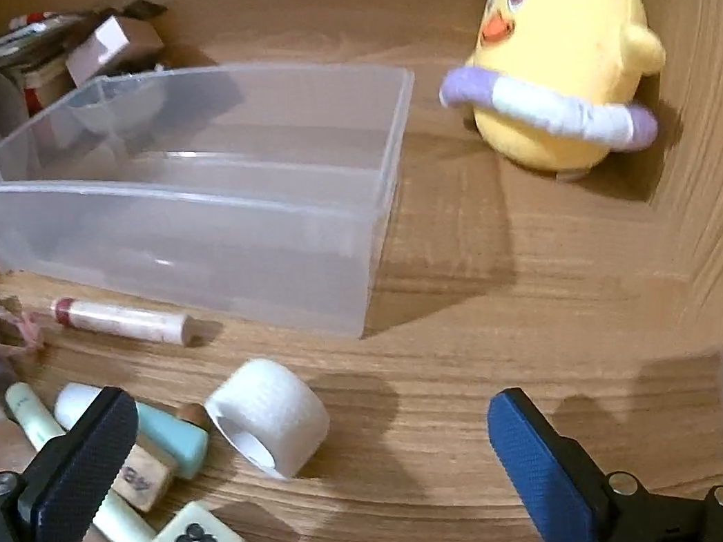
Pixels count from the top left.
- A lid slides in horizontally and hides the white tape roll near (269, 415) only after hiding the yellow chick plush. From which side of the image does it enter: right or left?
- Right
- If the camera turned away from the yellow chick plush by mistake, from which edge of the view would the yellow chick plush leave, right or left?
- Right
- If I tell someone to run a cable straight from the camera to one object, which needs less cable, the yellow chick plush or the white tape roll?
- The white tape roll
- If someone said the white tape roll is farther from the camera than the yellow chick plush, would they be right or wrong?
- Wrong
